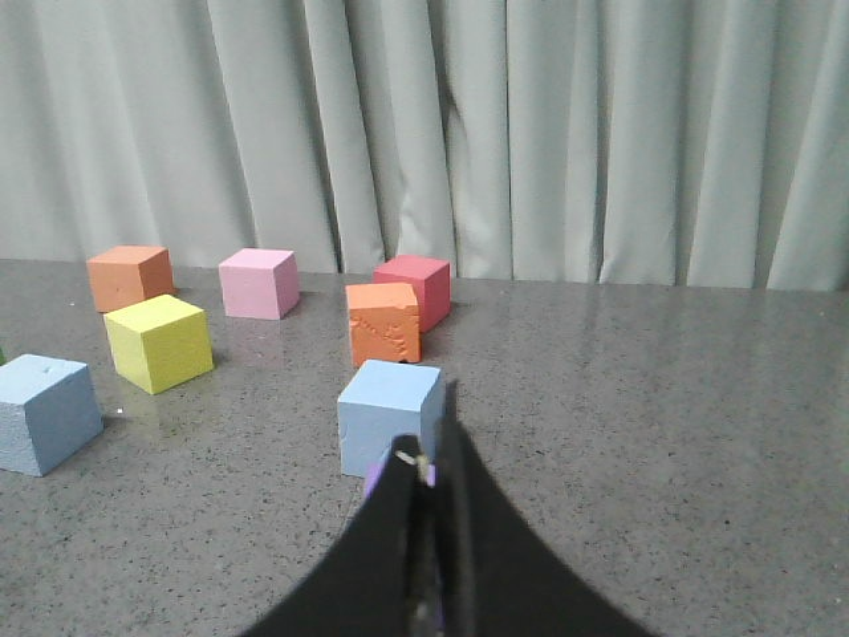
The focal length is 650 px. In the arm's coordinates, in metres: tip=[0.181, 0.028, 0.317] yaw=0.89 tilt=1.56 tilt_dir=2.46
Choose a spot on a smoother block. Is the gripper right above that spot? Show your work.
Smoother block: pixel (48, 404)
Spot straight below the gripper: below the picture
Gap right in the picture: about -0.276 m
Gap up in the picture: about 0.306 m
Picture right, in the arm's axes = (cos(yaw), sin(yaw)) = (cos(0.89), sin(0.89)) = (0.629, 0.777)
Picture up, in the arm's axes = (-sin(yaw), cos(yaw)) = (-0.777, 0.629)
Move = gap right * picture right + gap up * picture up = -0.276 * (0.629, 0.777) + 0.306 * (-0.777, 0.629) = (-0.411, -0.022) m
New position = tip + move = (0.181, 0.028) + (-0.411, -0.022) = (-0.230, 0.006) m
Distance to move = sqrt((-0.411)^2 + (-0.022)^2) = 0.412 m
Lined up (within 0.02 m)? 0.412 >= 0.02, so no
